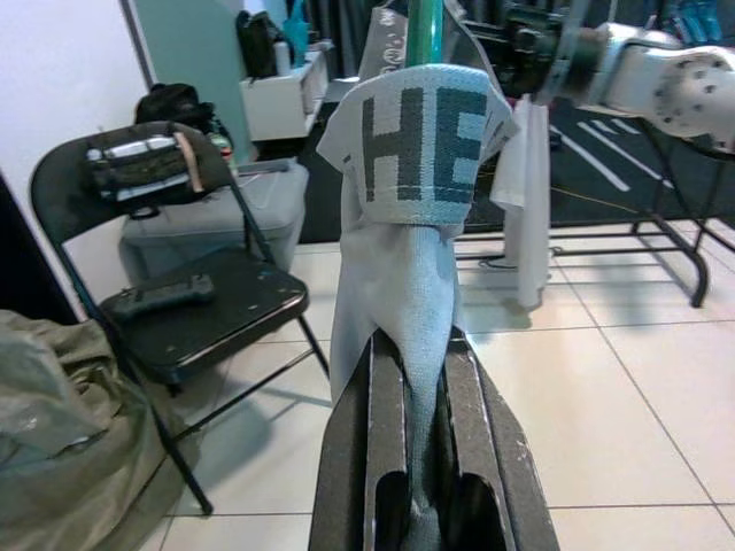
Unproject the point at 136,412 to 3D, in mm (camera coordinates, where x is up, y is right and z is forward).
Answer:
(-276, -468, 918)

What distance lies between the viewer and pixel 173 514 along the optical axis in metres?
0.99

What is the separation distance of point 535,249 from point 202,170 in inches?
39.51

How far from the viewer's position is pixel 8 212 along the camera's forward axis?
1042mm

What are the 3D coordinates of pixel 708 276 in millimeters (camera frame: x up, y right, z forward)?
(-8, 1105, 1515)

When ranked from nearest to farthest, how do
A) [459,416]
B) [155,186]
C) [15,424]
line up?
[459,416], [15,424], [155,186]

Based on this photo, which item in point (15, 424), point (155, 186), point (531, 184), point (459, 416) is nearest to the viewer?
point (459, 416)

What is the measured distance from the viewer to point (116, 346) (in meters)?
0.93

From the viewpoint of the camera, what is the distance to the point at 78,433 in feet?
2.65

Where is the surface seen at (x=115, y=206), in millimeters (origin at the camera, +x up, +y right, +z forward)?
(144, -545, 983)

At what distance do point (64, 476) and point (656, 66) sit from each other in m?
1.03

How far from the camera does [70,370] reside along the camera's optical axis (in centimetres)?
87.8

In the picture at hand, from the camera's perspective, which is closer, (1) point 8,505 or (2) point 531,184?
(1) point 8,505

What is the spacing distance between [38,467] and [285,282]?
1.861ft

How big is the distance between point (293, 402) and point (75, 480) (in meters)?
0.53

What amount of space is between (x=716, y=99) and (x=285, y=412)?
1.13 meters

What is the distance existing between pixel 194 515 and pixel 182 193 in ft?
2.35

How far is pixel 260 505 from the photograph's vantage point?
1.01m

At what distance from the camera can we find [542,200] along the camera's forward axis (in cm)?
139.8

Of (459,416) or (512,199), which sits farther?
(512,199)

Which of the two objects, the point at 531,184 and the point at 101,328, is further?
the point at 531,184

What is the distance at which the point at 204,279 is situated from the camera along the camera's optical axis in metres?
1.04

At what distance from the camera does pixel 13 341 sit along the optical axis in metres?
0.78
